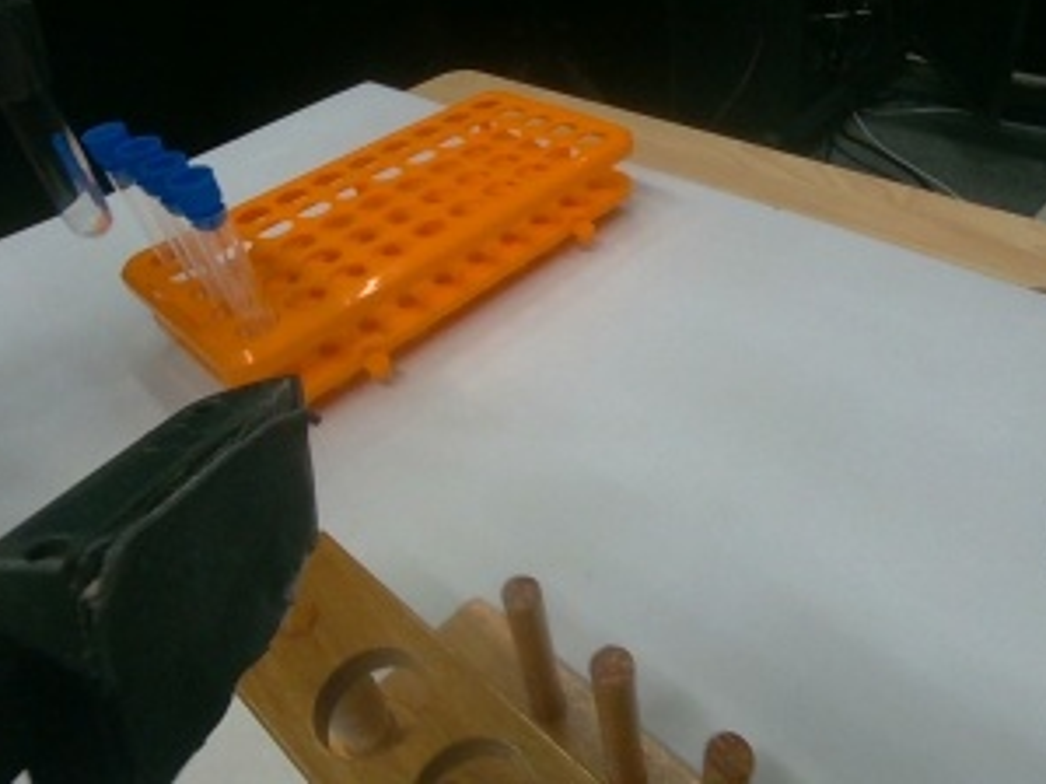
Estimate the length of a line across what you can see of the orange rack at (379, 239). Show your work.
Real size ≈ 23.8 cm
Edges: (189, 349), (628, 140)
Size in pixels = √((628 - 189)² + (349 - 140)²) = 486 px
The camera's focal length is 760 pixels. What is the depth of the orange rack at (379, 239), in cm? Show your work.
Depth = focal length × real size / size in pixels = 760 × 23.8 / 486 = 37.2 cm
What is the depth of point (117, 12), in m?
0.98
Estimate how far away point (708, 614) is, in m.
0.25
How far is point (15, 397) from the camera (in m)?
0.37
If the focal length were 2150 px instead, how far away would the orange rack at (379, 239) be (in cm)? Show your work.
Depth = focal length × real size / size in pixels = 2150 × 23.8 / 486 = 105.3 cm
